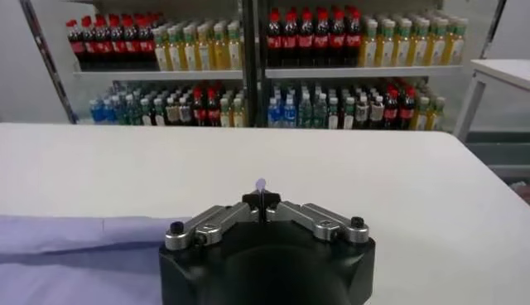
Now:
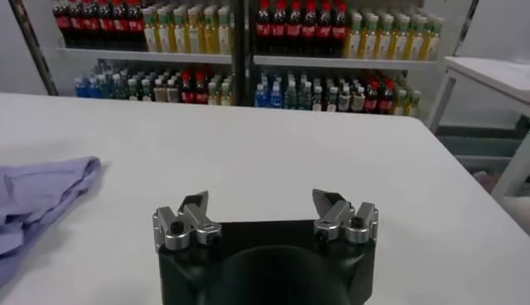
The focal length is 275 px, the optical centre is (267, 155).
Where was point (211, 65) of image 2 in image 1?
[222, 81]
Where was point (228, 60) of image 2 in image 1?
[240, 75]
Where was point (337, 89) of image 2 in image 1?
[354, 100]
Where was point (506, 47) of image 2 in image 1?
out of view
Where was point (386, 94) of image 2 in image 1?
[407, 103]
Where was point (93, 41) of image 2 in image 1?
[106, 63]
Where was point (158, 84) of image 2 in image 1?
[170, 103]
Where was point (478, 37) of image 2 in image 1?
[505, 36]
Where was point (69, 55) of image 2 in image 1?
[85, 78]
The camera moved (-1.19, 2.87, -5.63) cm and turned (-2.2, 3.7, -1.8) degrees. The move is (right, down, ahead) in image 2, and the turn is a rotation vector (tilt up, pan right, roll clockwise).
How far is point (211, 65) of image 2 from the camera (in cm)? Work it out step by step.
Same point in image 1: (222, 81)
Lens distortion: small
With the camera's turn undone = (222, 81) rotated by (2.2, -3.7, 1.8) degrees = (206, 67)
Shift in x = 206 − 211 = -5 px, too small to triangulate
Depth by eye ≈ 157.8 cm
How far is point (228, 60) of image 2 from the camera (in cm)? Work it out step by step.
Same point in image 1: (240, 75)
Lens distortion: small
With the camera's turn undone = (240, 75) rotated by (2.2, -3.7, 1.8) degrees = (224, 62)
Shift in x = 224 − 228 = -4 px, too small to triangulate
Depth by eye ≈ 133.8 cm
